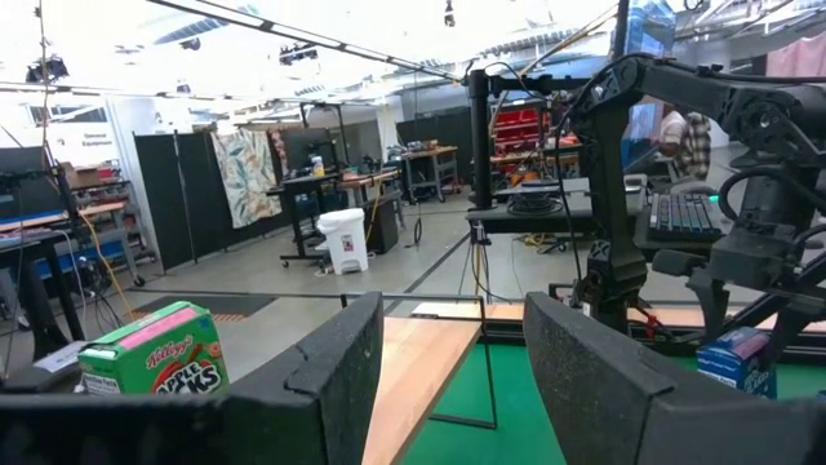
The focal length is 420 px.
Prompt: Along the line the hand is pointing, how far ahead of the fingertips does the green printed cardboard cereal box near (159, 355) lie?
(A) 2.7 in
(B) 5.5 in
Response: B

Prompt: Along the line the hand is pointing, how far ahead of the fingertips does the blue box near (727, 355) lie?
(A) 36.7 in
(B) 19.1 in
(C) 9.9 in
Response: C

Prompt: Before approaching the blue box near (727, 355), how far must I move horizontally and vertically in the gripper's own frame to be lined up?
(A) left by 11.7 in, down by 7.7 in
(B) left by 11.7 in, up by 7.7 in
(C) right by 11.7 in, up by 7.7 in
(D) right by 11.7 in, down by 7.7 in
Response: D

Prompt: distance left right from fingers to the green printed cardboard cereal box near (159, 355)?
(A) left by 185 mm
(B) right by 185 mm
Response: A

